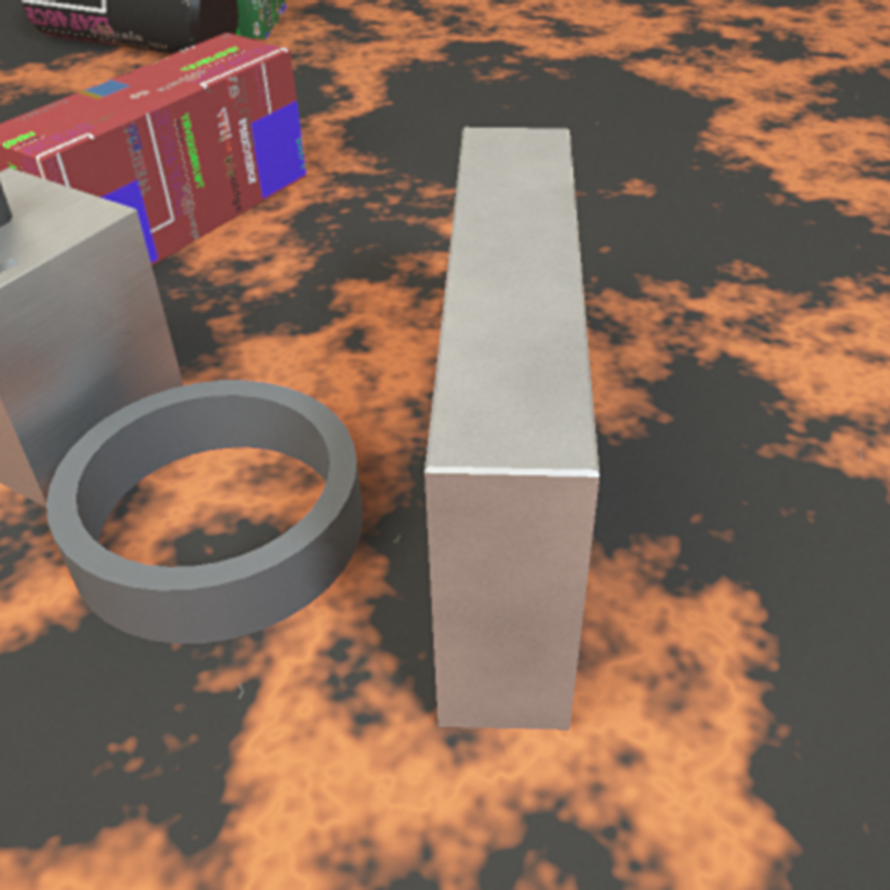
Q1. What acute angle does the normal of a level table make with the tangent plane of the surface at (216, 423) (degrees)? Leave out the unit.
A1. 0

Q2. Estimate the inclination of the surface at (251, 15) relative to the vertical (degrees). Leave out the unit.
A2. 0

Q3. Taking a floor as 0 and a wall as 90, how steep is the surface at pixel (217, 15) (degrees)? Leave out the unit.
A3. 90

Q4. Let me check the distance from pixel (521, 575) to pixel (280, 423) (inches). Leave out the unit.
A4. 6

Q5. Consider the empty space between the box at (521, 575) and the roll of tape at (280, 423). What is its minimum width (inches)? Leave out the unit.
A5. 1

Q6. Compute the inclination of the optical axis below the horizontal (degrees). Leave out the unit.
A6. 42

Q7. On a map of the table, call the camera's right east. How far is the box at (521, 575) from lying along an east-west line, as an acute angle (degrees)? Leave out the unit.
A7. 86

